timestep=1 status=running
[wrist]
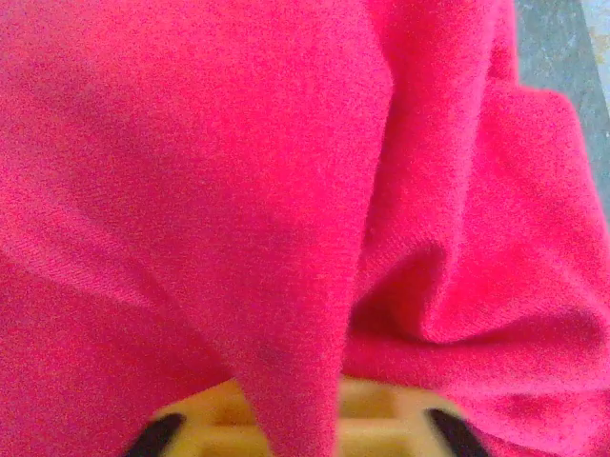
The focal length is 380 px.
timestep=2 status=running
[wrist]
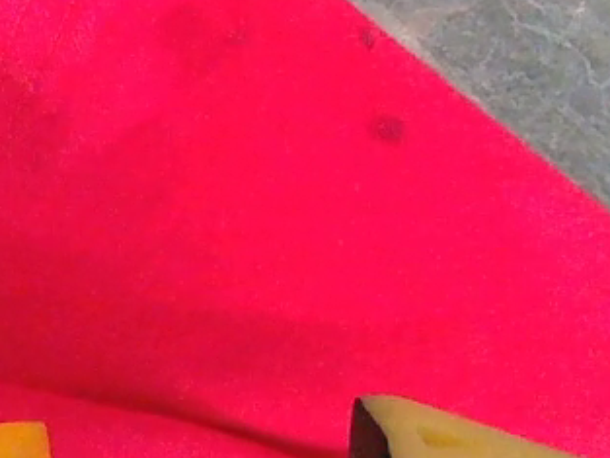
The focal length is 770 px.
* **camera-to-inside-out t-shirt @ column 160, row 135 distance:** 13.7 centimeters.
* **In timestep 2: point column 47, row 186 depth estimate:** 13.2 centimeters.
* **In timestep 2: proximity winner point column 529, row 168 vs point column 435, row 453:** Point column 435, row 453.
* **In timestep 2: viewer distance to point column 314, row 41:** 14.2 centimeters.
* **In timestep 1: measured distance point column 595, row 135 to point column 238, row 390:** 43.6 centimeters.
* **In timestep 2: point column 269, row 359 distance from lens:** 15.3 centimeters.
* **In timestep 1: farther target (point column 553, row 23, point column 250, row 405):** Point column 553, row 23.
